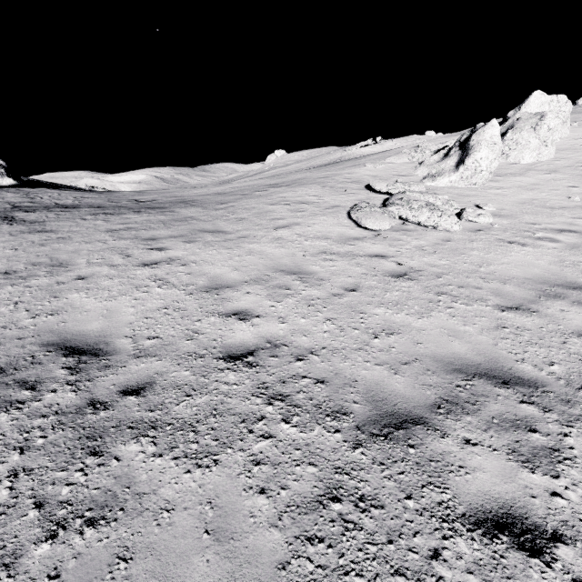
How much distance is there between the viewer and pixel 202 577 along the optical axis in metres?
2.03

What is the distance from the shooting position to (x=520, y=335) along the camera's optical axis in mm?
4676

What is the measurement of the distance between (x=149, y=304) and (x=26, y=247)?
5.97 m

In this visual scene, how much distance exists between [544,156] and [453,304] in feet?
46.7

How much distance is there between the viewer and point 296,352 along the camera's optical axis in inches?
169

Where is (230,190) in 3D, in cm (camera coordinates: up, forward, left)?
(594, 1720, 358)

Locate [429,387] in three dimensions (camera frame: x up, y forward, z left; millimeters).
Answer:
(-1221, 3668, -1748)

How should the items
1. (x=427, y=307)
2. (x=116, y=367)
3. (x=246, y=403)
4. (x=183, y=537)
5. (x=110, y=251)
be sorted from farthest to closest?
(x=110, y=251) → (x=427, y=307) → (x=116, y=367) → (x=246, y=403) → (x=183, y=537)

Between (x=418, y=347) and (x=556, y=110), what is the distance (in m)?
19.1

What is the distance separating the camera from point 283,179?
17.6 metres

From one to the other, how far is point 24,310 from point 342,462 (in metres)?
6.02

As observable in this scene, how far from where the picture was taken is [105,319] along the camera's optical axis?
5.03 m

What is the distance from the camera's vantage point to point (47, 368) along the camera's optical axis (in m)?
3.94

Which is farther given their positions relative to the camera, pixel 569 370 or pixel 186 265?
pixel 186 265

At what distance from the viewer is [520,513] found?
7.97 feet

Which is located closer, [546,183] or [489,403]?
[489,403]

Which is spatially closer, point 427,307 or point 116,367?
point 116,367

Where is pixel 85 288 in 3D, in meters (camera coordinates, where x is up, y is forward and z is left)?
(0.05, 5.96, 4.22)

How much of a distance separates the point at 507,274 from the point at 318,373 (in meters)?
5.52

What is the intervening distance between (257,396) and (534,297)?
5.75 m

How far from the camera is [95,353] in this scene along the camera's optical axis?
13.9ft

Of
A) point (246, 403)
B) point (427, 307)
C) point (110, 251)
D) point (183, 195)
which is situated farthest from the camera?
point (183, 195)

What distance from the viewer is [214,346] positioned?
4.40 meters
